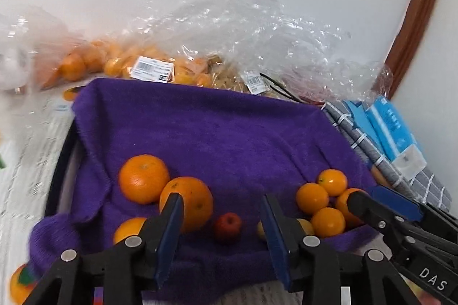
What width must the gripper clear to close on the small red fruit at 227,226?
Roughly 2.1 centimetres.
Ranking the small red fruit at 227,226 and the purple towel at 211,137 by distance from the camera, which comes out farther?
That would be the purple towel.
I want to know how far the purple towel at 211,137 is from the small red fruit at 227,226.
About 12.0 centimetres apart.
